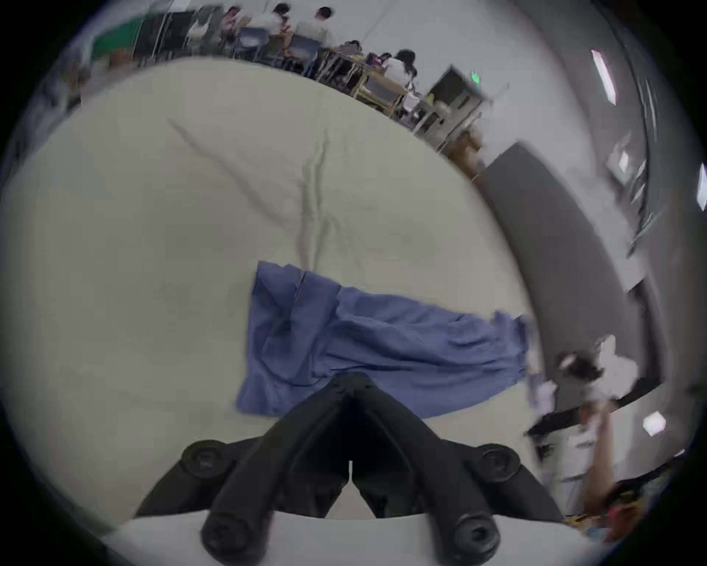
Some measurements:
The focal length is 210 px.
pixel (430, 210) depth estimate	18.7 inches.
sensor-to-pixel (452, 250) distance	17.5 inches.
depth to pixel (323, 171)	12.0 inches.
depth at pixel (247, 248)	7.2 inches.
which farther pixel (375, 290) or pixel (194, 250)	Pixel (375, 290).
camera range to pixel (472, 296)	16.3 inches.
